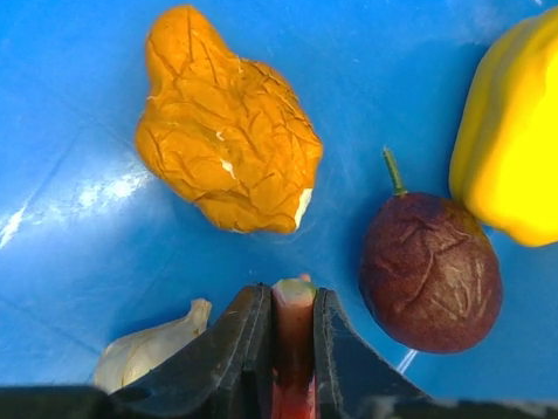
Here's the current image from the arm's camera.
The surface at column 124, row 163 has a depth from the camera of 20.2 centimeters.
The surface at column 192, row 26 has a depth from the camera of 18.7 centimeters.
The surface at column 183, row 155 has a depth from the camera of 18.8 centimeters.
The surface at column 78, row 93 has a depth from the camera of 19.7 centimeters.
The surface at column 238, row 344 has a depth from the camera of 9.7 centimeters.
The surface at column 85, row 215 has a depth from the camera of 20.1 centimeters.
